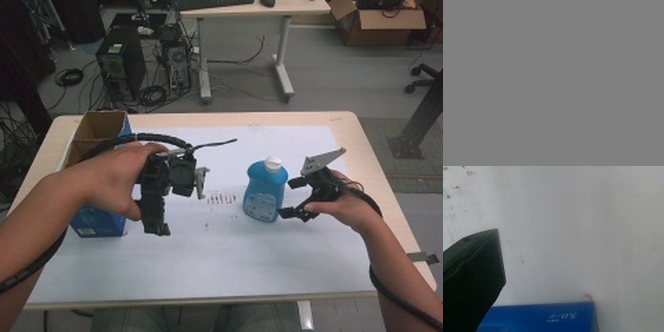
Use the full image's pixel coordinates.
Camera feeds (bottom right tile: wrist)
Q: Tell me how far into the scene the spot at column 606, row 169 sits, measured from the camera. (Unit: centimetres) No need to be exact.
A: The camera is 25 cm from the spot at column 606, row 169.
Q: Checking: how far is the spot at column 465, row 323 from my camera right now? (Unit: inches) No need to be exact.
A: Its depth is about 3 in.
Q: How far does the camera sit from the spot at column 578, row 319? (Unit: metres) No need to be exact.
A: 0.28 m.
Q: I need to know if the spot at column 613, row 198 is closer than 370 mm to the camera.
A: yes
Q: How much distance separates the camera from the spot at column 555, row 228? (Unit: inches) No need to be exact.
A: Roughly 11 in from the viewpoint.
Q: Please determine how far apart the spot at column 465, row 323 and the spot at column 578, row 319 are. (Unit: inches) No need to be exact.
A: Estimated: 9 in.
